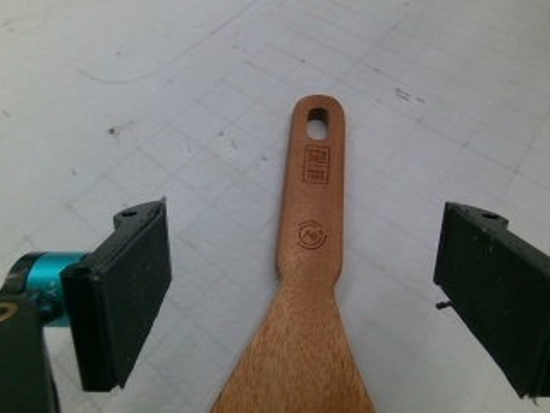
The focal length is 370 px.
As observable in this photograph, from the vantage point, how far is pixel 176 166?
168 mm

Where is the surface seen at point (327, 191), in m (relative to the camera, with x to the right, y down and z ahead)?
(0.021, -0.006, 0.152)

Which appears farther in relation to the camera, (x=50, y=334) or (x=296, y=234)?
(x=296, y=234)

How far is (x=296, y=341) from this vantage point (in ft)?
0.403

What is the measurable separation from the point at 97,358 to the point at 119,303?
0.40 inches

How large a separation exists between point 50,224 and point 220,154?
7.8 centimetres

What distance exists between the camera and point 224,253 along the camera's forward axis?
0.147 m

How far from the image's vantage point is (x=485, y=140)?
0.180m

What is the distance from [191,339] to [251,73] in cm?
13.9

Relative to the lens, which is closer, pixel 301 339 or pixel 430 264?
pixel 301 339

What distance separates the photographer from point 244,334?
0.431 feet

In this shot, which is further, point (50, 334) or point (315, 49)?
point (315, 49)

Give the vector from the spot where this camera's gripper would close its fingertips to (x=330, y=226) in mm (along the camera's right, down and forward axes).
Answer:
(14, 0, 30)

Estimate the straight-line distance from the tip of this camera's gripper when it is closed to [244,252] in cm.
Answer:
4.0

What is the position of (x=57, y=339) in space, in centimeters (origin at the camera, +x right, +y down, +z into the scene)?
(-6.8, 4.2, 11.4)

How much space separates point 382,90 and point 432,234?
84mm

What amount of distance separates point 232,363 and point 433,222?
98mm

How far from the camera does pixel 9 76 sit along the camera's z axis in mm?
197

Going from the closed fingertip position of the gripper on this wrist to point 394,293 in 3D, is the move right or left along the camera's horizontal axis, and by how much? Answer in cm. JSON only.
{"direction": "right", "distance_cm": 3.8}

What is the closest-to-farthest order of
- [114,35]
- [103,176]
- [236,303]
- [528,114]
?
[236,303] < [103,176] < [528,114] < [114,35]

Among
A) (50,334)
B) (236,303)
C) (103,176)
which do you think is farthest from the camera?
(103,176)

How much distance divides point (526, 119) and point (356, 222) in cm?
11.0

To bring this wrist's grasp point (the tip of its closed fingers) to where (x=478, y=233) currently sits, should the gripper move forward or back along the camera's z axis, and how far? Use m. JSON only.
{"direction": "back", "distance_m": 0.029}

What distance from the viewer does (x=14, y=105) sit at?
186 millimetres

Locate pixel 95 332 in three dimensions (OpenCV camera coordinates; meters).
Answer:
(-0.032, 0.022, 0.065)

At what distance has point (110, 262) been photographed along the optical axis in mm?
68

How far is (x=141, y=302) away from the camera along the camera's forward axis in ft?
0.260
